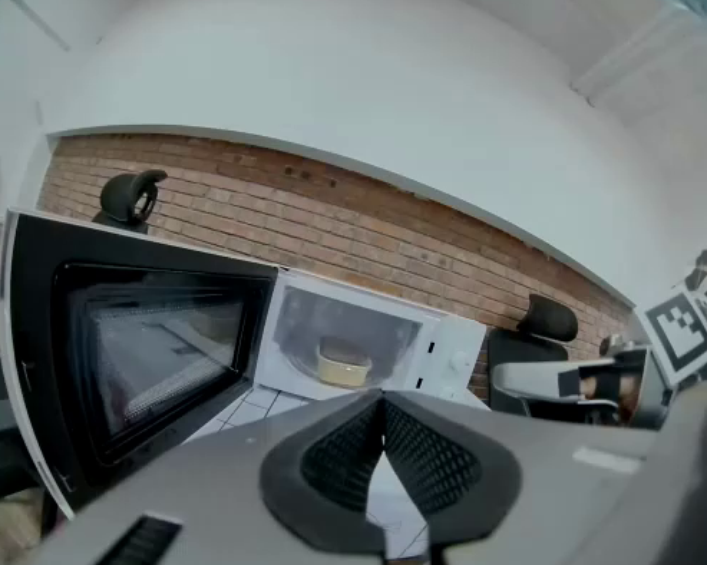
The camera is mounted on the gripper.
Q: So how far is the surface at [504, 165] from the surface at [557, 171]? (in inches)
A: 13.6 inches
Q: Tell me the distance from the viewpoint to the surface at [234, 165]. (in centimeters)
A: 82.3 centimeters
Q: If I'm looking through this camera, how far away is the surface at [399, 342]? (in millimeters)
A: 522 millimeters
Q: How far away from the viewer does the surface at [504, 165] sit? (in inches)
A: 27.5 inches
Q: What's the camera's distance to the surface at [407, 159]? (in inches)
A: 27.6 inches
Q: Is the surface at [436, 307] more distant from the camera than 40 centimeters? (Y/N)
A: Y
